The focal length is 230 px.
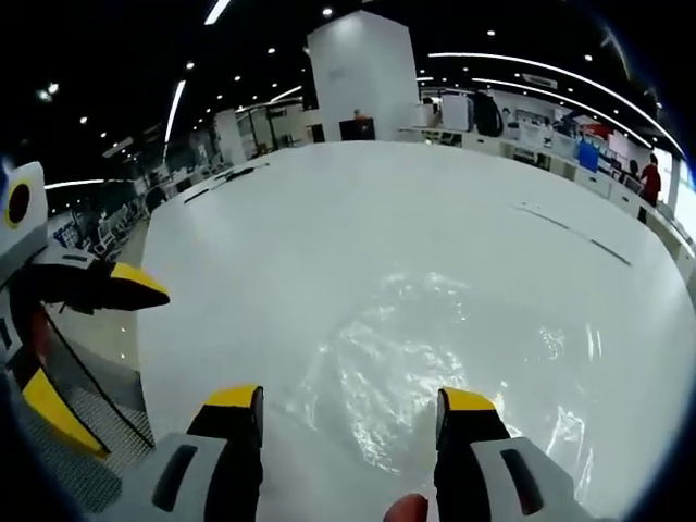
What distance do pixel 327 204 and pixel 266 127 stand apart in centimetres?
502.6

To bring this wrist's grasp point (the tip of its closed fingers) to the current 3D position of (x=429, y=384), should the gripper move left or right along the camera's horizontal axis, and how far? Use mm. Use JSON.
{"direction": "right", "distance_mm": 41}

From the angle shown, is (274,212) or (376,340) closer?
(376,340)

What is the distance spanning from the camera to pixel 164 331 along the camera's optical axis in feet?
0.630

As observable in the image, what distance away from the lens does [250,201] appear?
1.587 ft

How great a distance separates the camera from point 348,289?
0.214 meters

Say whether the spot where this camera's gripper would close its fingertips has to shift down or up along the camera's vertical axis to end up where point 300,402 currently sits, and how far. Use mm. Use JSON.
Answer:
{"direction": "down", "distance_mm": 30}

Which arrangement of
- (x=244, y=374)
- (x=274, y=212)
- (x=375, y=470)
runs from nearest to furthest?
(x=375, y=470) < (x=244, y=374) < (x=274, y=212)

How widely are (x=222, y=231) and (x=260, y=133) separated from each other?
16.205 ft

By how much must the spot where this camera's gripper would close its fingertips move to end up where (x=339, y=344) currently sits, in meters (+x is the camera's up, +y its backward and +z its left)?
(0.003, -0.040, 0.019)

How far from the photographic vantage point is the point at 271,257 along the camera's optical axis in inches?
10.89

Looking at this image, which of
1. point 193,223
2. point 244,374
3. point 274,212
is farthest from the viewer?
point 193,223

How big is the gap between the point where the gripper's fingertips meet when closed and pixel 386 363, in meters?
0.027

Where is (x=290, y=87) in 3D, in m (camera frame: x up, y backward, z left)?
(3.927, -3.510, 1.230)

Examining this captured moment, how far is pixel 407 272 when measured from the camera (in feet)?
0.730

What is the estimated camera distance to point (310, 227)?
32.4 cm

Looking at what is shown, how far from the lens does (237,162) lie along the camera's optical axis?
12.819ft

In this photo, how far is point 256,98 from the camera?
11.629 ft

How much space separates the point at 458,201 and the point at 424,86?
16.610 feet

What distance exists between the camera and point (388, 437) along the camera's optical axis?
108mm

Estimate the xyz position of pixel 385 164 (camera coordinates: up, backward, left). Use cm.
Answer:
(31.3, -59.6, -10.2)

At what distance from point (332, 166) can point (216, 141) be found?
15.311ft

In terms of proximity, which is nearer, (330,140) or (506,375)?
(506,375)

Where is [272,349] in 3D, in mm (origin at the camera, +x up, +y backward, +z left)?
(-60, -169, 61)

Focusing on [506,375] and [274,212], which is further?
[274,212]

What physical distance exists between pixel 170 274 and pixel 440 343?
38.1 cm

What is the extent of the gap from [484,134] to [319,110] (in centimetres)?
175.6
